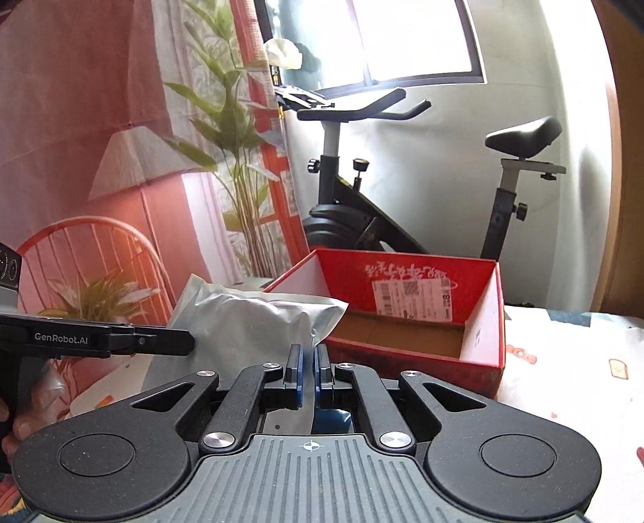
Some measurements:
**Given the red cardboard box located at <489, 322> and the printed pink hanging located at <101, 141>, return the one closer to the camera.**
red cardboard box

**What's the front-to-back distance from the white shipping label located at <413, 300> to the point at <507, 123>, relative to the camera? Measure in cm. Just the number.**
32.0

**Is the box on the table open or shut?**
The box is open at the top.

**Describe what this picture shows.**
A black gripper holds a pale plastic pouch near a red box on a patterned white surface, with an exercise bike by a window and a pink printed hanging behind.

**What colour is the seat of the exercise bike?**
The seat of the exercise bike is black.

**If I'm looking through this camera, how far away is the point at <345, 496>? Measure in cm. Just the number.**
4.2

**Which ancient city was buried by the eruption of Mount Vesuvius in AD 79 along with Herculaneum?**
Pompeii

**Where along the depth axis is the black exercise bike located at <377, 216>, counting from the camera? Measure in cm. Just the number.**
95.5

